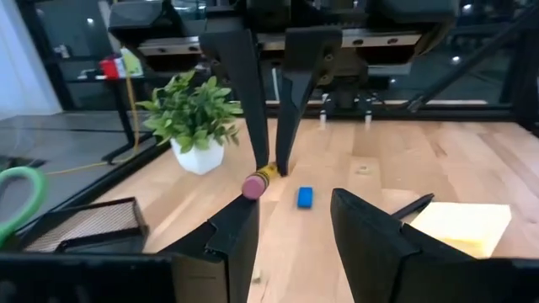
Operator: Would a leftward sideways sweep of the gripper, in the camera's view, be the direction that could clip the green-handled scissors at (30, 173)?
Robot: yes
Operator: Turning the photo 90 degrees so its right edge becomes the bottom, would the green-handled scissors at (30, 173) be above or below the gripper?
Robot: above
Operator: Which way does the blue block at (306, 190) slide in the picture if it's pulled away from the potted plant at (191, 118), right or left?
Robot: right
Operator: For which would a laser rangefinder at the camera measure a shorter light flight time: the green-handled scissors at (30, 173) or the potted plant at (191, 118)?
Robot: the green-handled scissors
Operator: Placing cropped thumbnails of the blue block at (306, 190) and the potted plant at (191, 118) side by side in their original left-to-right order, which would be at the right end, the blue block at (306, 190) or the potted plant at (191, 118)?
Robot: the blue block
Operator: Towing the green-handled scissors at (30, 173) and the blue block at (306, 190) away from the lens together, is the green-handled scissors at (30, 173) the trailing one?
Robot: yes
